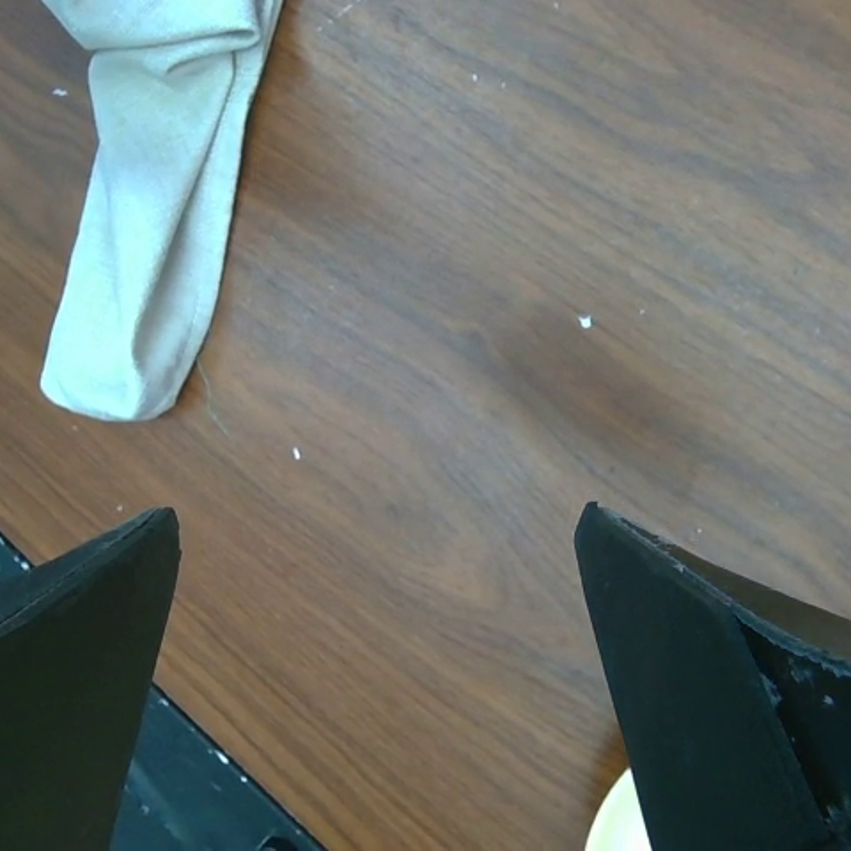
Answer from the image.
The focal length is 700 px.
the cloth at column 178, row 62 axial distance ahead of gripper - 0.216 m
the cloth left/right of gripper - Left
